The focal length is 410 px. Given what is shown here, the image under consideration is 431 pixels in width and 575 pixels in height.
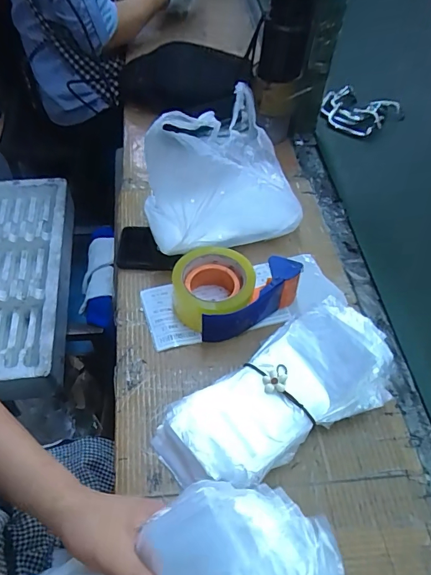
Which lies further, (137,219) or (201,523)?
(137,219)

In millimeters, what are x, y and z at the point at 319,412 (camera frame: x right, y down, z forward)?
(111, 137, 433)

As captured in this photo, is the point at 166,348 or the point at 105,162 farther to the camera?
the point at 105,162

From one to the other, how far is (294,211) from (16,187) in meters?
0.725

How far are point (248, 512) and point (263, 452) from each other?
0.145m

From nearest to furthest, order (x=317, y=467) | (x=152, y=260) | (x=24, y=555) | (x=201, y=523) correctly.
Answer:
1. (x=201, y=523)
2. (x=24, y=555)
3. (x=317, y=467)
4. (x=152, y=260)

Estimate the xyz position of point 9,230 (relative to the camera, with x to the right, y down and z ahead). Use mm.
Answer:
(-460, -121, 921)

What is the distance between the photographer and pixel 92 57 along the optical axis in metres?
0.995

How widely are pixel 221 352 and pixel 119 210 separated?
0.311 m

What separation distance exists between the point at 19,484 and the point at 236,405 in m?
0.221

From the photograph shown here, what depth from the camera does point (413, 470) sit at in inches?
16.67

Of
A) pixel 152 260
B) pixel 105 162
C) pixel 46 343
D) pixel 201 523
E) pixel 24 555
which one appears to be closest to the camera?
pixel 201 523

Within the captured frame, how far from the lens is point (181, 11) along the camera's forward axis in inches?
47.58

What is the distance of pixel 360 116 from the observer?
84.5 cm

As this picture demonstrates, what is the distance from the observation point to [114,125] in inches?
42.23

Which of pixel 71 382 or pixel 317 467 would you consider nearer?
pixel 317 467

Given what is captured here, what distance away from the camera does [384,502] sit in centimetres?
40.2

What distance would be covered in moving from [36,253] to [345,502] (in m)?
0.787

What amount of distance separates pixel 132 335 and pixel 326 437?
0.266m

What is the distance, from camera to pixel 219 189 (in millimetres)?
569

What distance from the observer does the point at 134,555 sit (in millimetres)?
260

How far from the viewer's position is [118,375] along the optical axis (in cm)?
48.7

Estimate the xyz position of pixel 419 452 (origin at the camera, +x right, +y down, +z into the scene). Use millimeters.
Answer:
(221, 181, 437)
